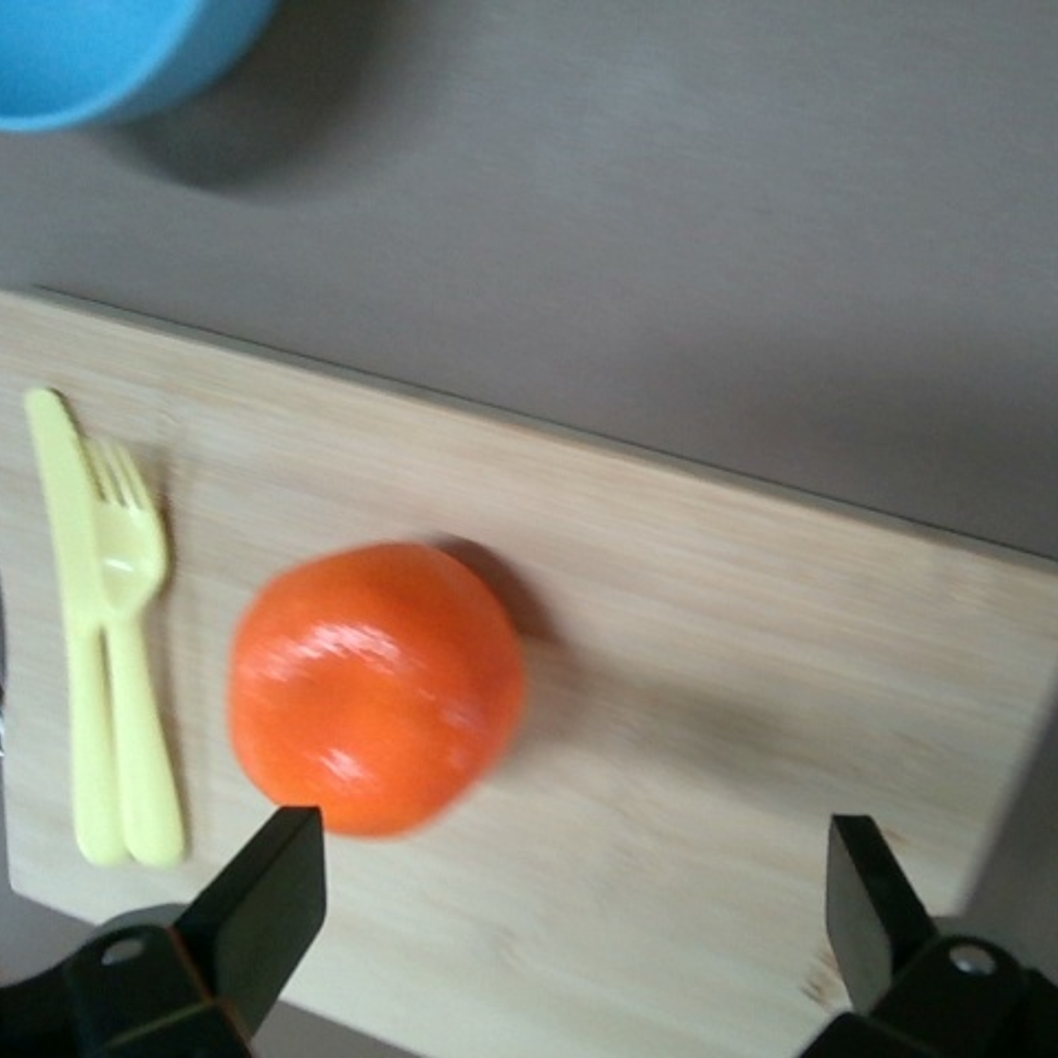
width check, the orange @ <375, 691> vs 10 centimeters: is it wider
no
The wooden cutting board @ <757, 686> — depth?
about 23.9 centimeters
